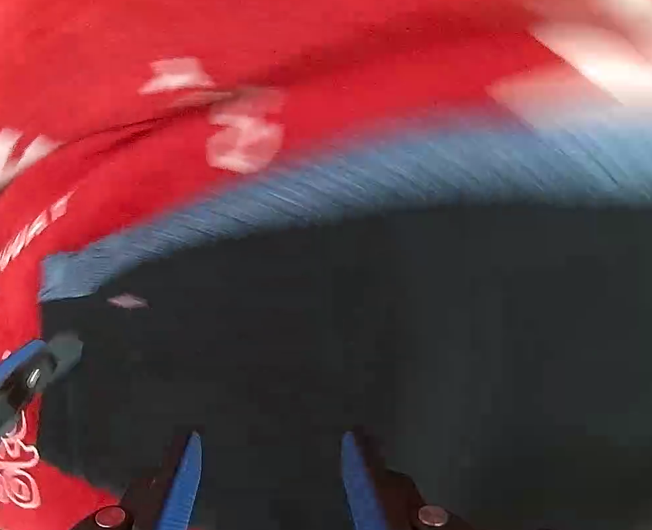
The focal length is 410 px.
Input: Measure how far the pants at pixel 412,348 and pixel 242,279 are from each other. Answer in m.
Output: roughly 0.084 m
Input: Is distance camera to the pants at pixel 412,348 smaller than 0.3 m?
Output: yes
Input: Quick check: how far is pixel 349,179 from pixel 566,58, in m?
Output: roughly 0.133 m
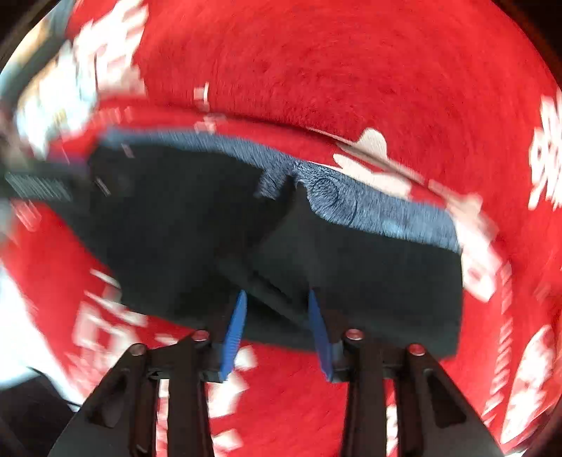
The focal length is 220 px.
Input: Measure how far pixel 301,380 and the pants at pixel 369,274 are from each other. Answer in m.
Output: roughly 0.109 m
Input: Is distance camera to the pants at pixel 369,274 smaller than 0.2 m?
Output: yes
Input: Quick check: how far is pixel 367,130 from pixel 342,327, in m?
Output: roughly 0.255 m
